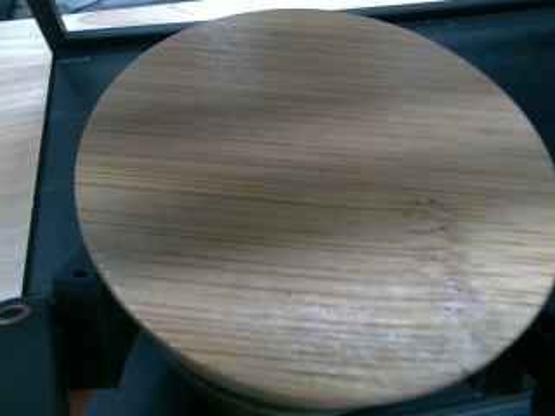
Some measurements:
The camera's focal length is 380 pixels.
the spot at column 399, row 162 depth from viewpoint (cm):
7.1
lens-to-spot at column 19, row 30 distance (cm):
21.0
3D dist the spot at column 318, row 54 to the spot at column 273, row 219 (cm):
4.2
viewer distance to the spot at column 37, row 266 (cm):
13.4
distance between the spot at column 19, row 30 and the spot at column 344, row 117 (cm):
23.2
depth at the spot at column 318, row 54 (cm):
8.3
